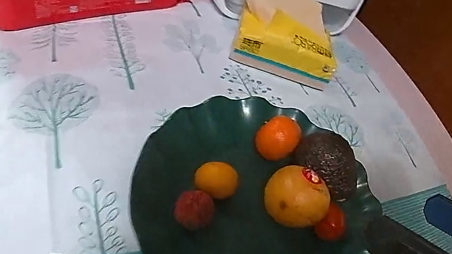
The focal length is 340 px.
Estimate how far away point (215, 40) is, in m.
0.436
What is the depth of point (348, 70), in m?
0.460
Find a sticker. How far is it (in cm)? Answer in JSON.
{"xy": [312, 176], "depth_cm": 25.5}
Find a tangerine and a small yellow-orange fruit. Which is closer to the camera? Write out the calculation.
Tangerine: pixel (279, 137), depth ≈ 30.0 cm
Small yellow-orange fruit: pixel (216, 178), depth ≈ 27.3 cm
Comparison: 27.3 < 30.0
Closer: small yellow-orange fruit
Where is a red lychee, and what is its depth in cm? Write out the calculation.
Pixel: (194, 208)
Edge pixels: (173, 212), (214, 208)
Apparent size = √((214 − 173)² + (212 − 208)²) = 41 px
Actual size ≈ 3.2 cm
Distance from the camera = focal length × actual size / apparent size = 340 × 3.2 / 41 = 26.5 cm
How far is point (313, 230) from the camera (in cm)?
28.3
